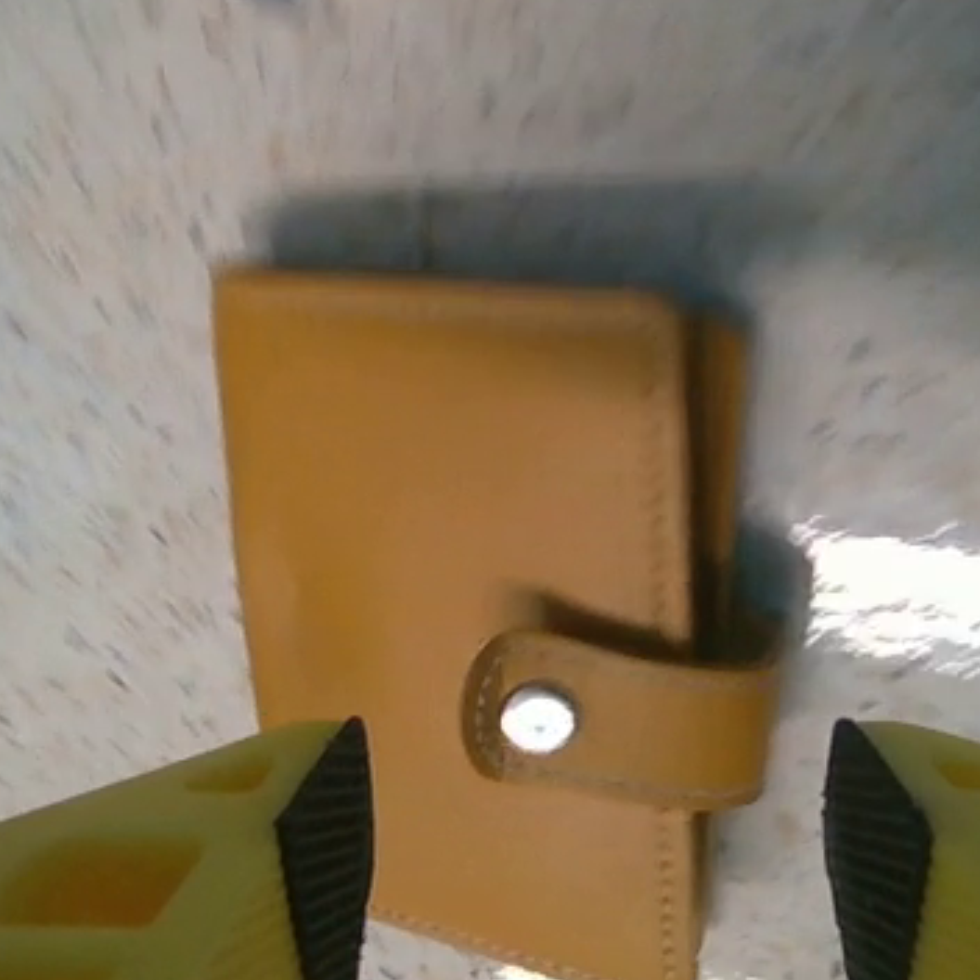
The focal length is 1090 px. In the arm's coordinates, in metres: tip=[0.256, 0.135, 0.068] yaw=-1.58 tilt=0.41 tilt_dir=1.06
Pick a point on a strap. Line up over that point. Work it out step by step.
Strap: pixel (669, 736)
Going straight down, the gripper lands at: (742, 538)
Error right in the picture ≈ -0.006 m
Error up in the picture ≈ -0.022 m
Picture right, in the arm's axes = (cos(yaw), sin(yaw)) = (cos(-1.58), sin(-1.58)) = (-0.009, -1.000)
Picture up, in the arm's axes = (-sin(yaw), cos(yaw)) = (1.000, -0.009)
Move = error right * picture right + error up * picture up = -0.006 * (-0.009, -1.000) + (-0.022) * (1.000, -0.009) = (-0.022, 0.006) m
Goal = tip + move = (0.256, 0.135) + (-0.022, 0.006) = (0.234, 0.141) m
Distance to move = sqrt((-0.022)^2 + 0.006^2) = 0.023 m
Already lined up (within 0.02 m)? 0.023 >= 0.02, so no
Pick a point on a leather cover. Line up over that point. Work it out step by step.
Leather cover: pixel (483, 471)
Going straight down, the gripper lands at: (742, 538)
Error right in the picture ≈ -0.032 m
Error up in the picture ≈ 0.008 m
Picture right, in the arm's axes = (cos(yaw), sin(yaw)) = (cos(-1.58), sin(-1.58)) = (-0.009, -1.000)
Picture up, in the arm's axes = (-sin(yaw), cos(yaw)) = (1.000, -0.009)
Move = error right * picture right + error up * picture up = -0.032 * (-0.009, -1.000) + 0.008 * (1.000, -0.009) = (0.008, 0.032) m
Goal = tip + move = (0.256, 0.135) + (0.008, 0.032) = (0.264, 0.167) m
Distance to move = sqrt(0.008^2 + 0.032^2) = 0.033 m
Already lined up (within 0.02 m)? 0.033 >= 0.02, so no
